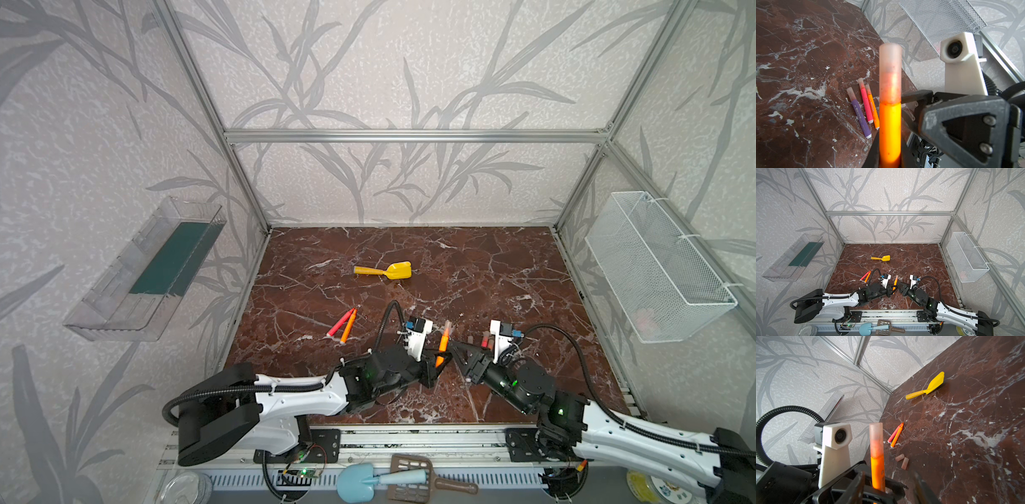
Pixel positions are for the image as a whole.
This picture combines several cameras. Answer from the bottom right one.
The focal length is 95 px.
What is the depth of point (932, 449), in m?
0.274
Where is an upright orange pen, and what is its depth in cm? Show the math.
Position in the image: (877, 472)
Edge pixels: (875, 422), (878, 489)
Size in pixels = sqrt((878 - 875)^2 + (489 - 422)^2) = 67 px
True size ≈ 7.1 cm
Depth = focal length * true size / size in pixels = 95 * 7.1 / 67 = 10.1 cm
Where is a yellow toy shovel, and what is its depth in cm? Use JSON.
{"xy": [930, 386], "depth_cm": 40.9}
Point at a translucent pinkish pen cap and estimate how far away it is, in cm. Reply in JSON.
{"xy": [876, 437], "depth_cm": 9.9}
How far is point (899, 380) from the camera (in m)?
0.793
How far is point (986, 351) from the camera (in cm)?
28.2
